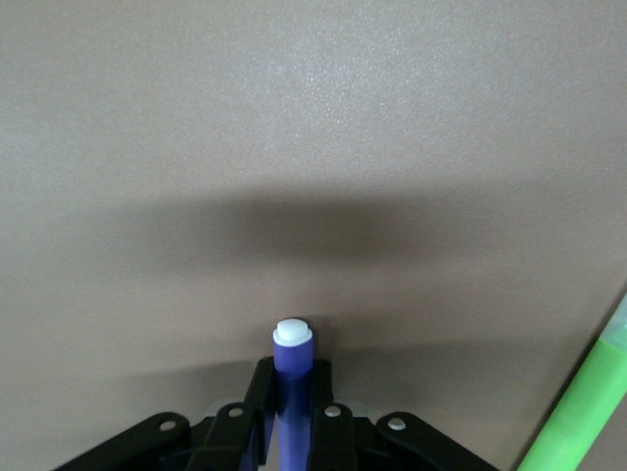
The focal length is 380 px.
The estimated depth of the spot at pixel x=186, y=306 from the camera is 6 inches.
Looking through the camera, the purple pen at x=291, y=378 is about 6 inches away.
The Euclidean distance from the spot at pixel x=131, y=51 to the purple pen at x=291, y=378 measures 5 inches.
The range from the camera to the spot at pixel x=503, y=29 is 5 inches.
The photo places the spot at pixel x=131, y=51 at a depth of 5 inches.
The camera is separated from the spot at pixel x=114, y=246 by 6 inches.
